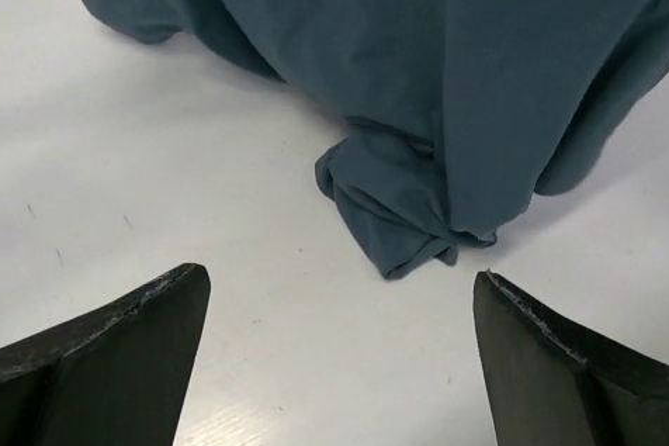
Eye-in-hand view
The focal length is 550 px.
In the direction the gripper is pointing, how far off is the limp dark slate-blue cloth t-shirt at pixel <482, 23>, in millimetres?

About 233 mm

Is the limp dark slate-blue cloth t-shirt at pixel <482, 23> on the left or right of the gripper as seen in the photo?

Right

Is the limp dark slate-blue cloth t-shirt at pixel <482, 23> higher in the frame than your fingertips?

Yes

